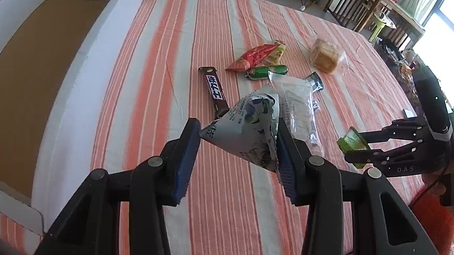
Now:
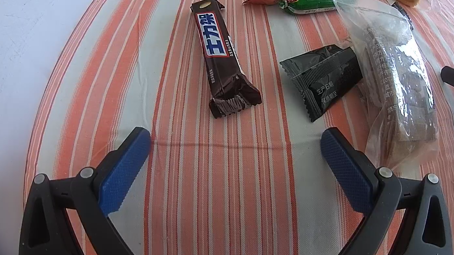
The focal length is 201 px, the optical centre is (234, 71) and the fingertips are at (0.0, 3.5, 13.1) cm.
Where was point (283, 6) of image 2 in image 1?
[246, 75]
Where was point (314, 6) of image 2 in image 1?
[261, 76]
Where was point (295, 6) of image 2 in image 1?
[252, 75]
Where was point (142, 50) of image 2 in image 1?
[175, 89]
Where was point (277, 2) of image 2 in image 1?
[243, 72]
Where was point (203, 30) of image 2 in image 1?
[210, 85]
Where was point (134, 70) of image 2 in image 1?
[173, 99]
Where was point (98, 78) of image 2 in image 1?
[149, 100]
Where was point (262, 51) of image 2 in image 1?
[234, 97]
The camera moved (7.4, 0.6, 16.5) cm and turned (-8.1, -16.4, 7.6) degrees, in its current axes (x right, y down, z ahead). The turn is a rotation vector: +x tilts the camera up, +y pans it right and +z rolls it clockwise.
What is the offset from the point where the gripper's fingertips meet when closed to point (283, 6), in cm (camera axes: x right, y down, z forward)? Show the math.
Match in image 1: (246, 75)
Lens distortion: too large to triangulate
Estimated depth ~ 16.8 cm
Right of the camera ~ 4.4 cm
Down from the camera ~ -5.8 cm
From the fingertips = (right, down, depth) - fingertips = (4.4, -5.8, 16.8) - (0.0, 3.5, 13.1) = (4.4, -9.3, 3.7) cm
If I closed now, would that point be between the fingertips? no
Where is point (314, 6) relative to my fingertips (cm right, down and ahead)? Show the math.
Match in image 1: (261, 76)
Lens distortion: too large to triangulate
Estimated depth ~ 16.6 cm
Right of the camera ~ 7.3 cm
Down from the camera ~ -6.0 cm
From the fingertips = (right, down, depth) - fingertips = (7.3, -6.0, 16.6) - (0.0, 3.5, 13.1) = (7.3, -9.5, 3.5) cm
If I closed now, would that point be between the fingertips? no
